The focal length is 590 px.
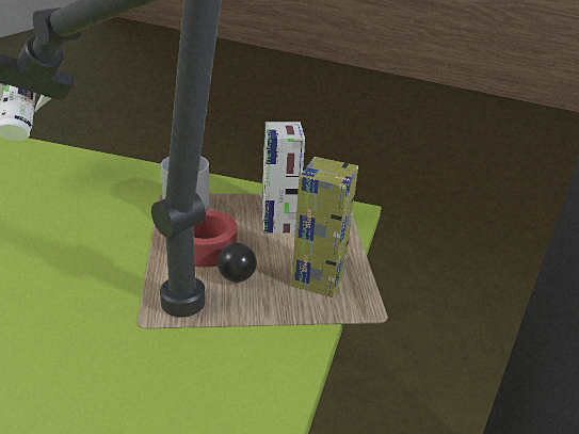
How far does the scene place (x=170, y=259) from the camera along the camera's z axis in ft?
2.909

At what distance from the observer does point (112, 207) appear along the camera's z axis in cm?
119.2

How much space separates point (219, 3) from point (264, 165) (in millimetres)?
471

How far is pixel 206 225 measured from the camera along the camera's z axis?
110.3 cm

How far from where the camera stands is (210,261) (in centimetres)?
103.3

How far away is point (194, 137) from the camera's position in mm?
755

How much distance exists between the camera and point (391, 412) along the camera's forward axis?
166.3cm

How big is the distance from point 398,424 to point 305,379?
904 mm

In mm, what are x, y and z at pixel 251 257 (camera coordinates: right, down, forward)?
(-64, 67, 979)

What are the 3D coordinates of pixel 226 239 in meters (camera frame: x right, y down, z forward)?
(-0.110, 0.039, 1.030)

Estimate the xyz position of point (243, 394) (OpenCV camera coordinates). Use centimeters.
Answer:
(-6.3, 24.1, 80.7)

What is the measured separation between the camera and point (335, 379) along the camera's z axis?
1.754m

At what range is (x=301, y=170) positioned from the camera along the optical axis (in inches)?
42.24

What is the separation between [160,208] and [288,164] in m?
0.304

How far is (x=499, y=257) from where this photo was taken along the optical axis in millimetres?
2334
